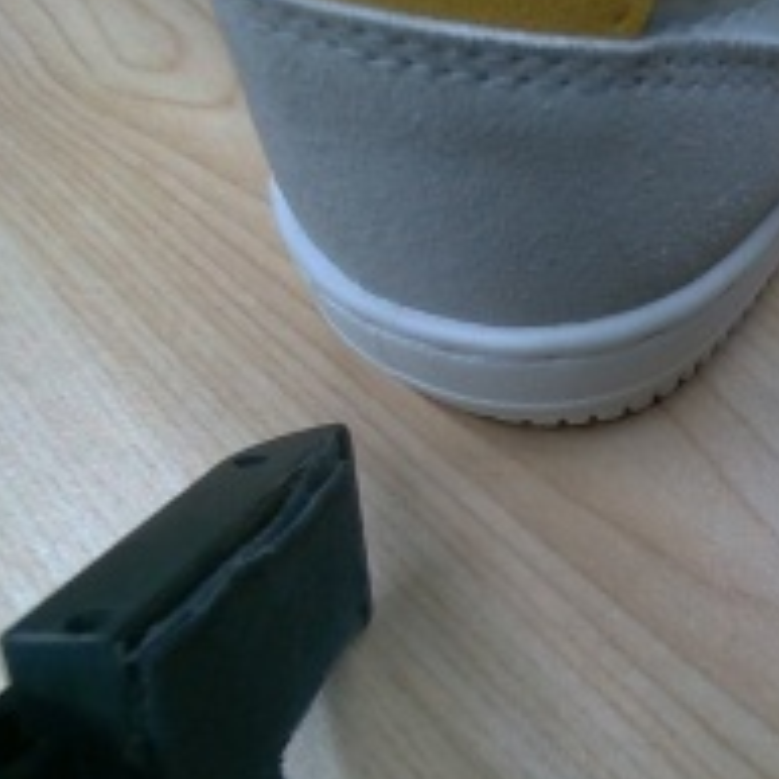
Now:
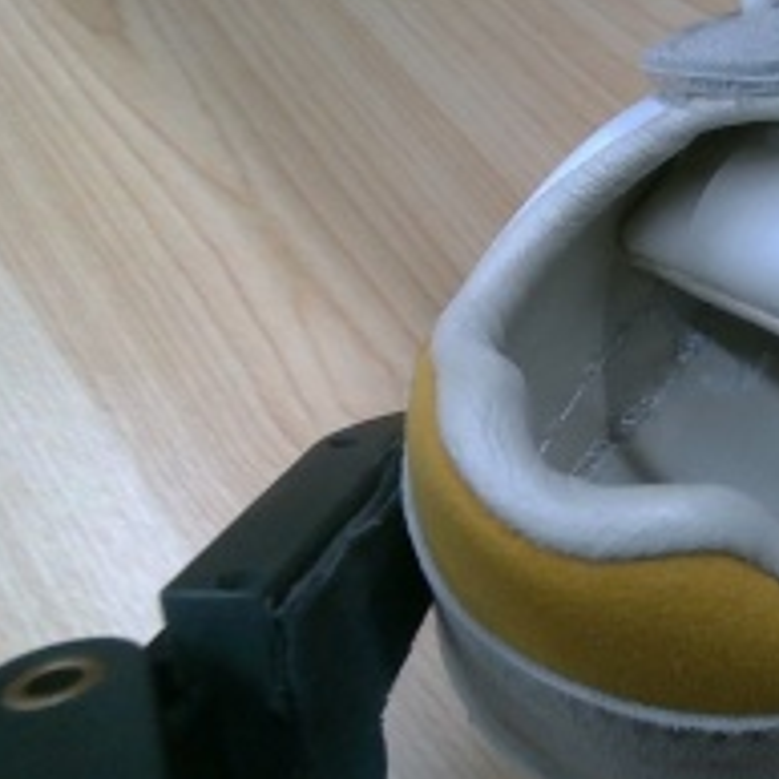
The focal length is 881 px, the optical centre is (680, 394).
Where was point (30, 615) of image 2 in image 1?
out of view
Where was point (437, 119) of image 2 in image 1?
out of view
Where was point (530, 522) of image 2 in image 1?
out of view
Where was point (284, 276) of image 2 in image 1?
out of view
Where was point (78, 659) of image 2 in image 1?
on the gripper
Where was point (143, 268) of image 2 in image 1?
out of view
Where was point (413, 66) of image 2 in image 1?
out of view
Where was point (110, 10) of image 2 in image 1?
out of view
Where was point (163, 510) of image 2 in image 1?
out of view
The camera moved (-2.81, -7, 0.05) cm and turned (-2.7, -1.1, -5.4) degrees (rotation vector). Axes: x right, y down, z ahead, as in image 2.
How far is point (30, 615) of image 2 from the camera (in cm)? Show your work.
Match in image 1: out of view, so can't triangulate
Depth ≈ 12.3 cm
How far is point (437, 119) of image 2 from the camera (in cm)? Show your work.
Match in image 1: out of view, so can't triangulate
Depth ≈ 16.3 cm
